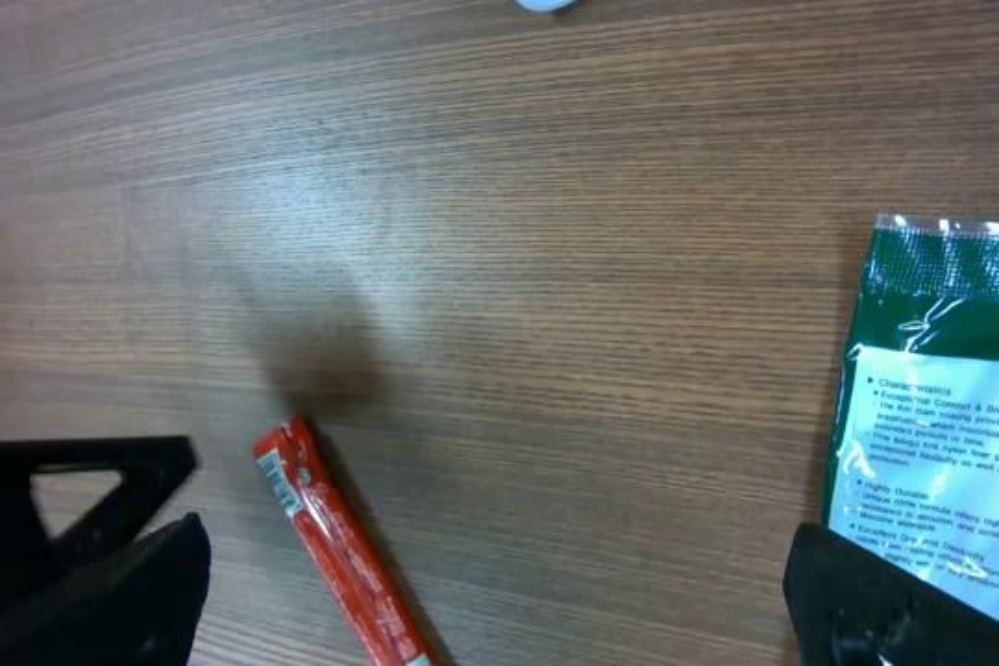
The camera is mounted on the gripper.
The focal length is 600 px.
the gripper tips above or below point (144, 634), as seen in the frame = above
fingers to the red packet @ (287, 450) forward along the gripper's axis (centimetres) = 15.8
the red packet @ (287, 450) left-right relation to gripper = left
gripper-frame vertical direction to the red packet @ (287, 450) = down
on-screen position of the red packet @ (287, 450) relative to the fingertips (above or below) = above
